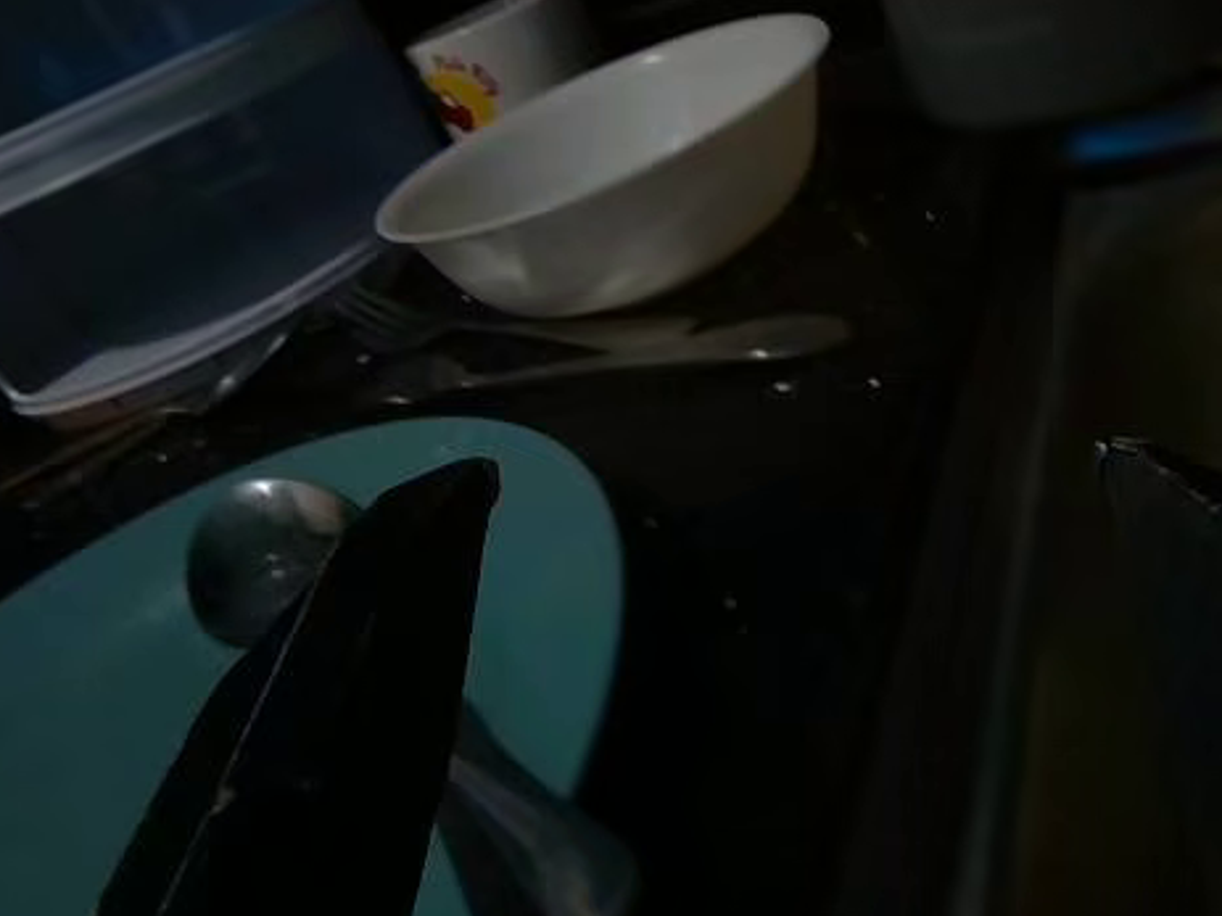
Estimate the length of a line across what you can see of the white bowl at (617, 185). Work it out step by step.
Physical size: about 12.0 cm
Opposite edges: (435, 263), (814, 101)
Size in the image = sqrt((814 - 435)^2 + (263 - 101)^2) = 412 px
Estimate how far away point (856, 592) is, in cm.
19.4
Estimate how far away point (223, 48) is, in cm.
41.1
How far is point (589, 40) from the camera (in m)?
0.475
